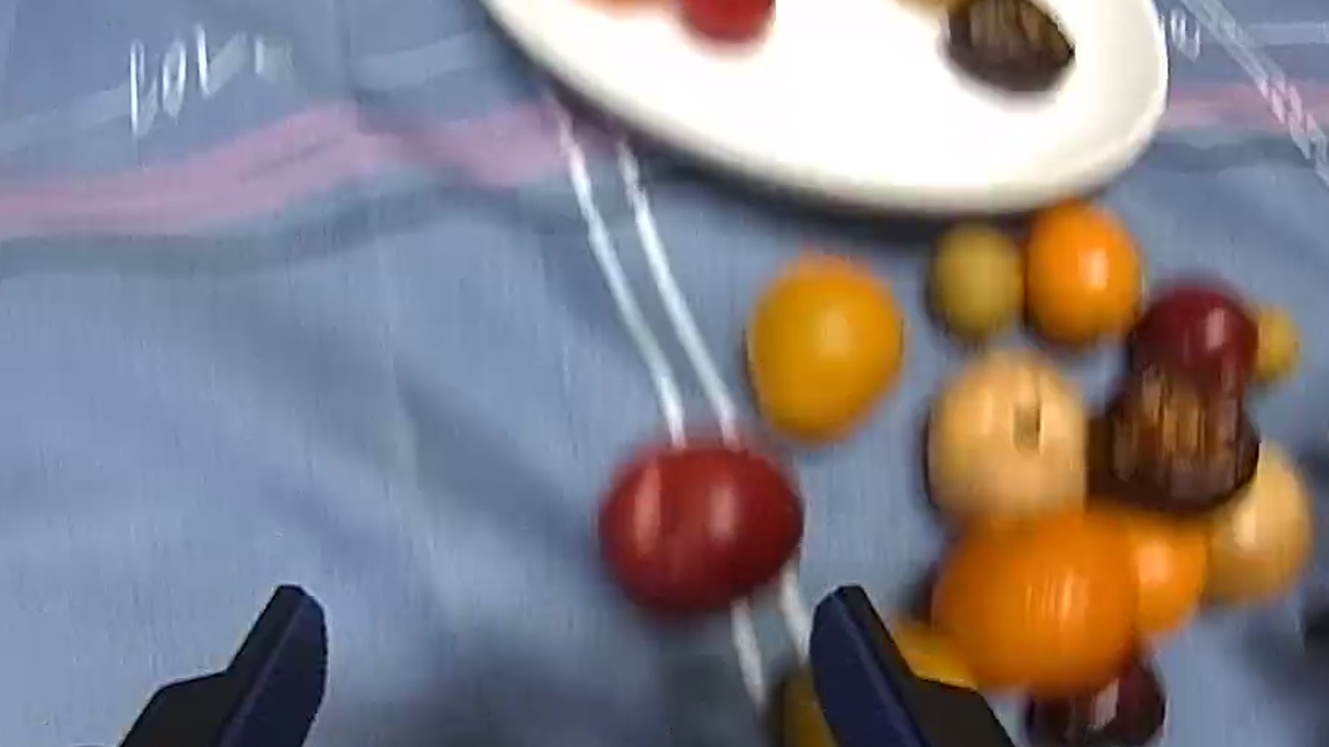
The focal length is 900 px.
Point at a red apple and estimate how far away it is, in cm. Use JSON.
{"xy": [698, 529], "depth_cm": 16.8}
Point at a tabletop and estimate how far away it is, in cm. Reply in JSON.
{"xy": [53, 389], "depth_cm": 21.1}
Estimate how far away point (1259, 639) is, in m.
0.182
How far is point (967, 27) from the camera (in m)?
0.259
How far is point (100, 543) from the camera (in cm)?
19.3
